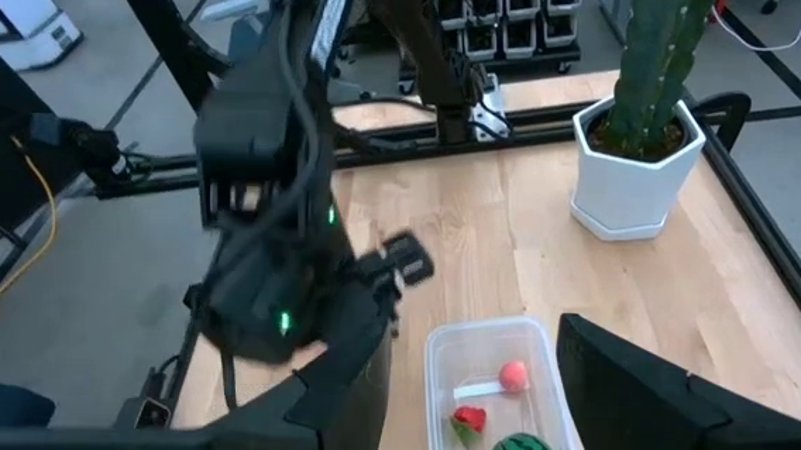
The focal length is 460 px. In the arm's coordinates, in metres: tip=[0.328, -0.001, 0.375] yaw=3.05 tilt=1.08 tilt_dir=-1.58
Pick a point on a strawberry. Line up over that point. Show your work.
Strawberry: at (468, 418)
Where the gripper would land: below the image
Offset right in the image ≈ -0.026 m
Offset up in the image ≈ 0.118 m
Image right, in the arm's axes = (cos(yaw), sin(yaw)) = (cos(3.05), sin(3.05)) = (-0.996, 0.091)
Image up, in the arm's axes = (-sin(yaw), cos(yaw)) = (-0.091, -0.996)
Move = offset right * image right + offset up * image up = -0.026 * (-0.996, 0.091) + 0.118 * (-0.091, -0.996) = (0.015, -0.120) m
Goal = tip + move = (0.328, -0.001) + (0.015, -0.120) = (0.343, -0.121) m
Distance to move = sqrt(0.015^2 + (-0.120)^2) = 0.121 m
Already lined up (within 0.02 m)? 0.121 >= 0.02, so no
